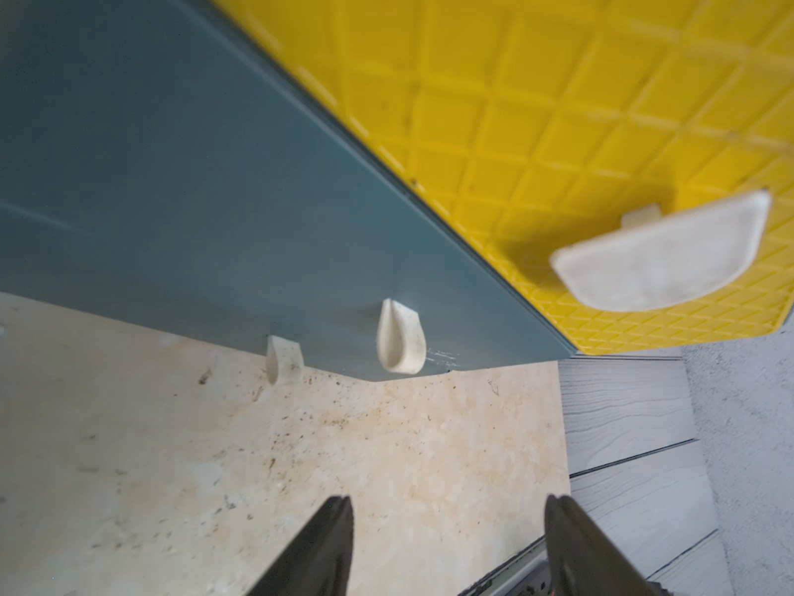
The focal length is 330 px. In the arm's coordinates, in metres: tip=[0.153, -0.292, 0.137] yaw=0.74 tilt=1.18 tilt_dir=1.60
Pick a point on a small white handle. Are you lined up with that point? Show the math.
Small white handle: pixel (400, 338)
Where the gripper would land, going straight down: (212, 467)
Offset right in the image: about -0.005 m, after correcting for the viewing angle (in raw pixels, the point is right of the landing spot)
Offset up in the image: about 0.044 m
Image right, in the arm's axes = (cos(yaw), sin(yaw)) = (cos(0.74), sin(0.74)) = (0.738, 0.674)
Image up, in the arm's axes = (-sin(yaw), cos(yaw)) = (-0.674, 0.738)
Move = offset right * image right + offset up * image up = -0.005 * (0.738, 0.674) + 0.044 * (-0.674, 0.738) = (-0.033, 0.029) m
Goal = tip + move = (0.153, -0.292) + (-0.033, 0.029) = (0.120, -0.263) m
Distance to move = sqrt((-0.033)^2 + 0.029^2) = 0.044 m
Lined up (within 0.02 m)? 0.044 >= 0.02, so no
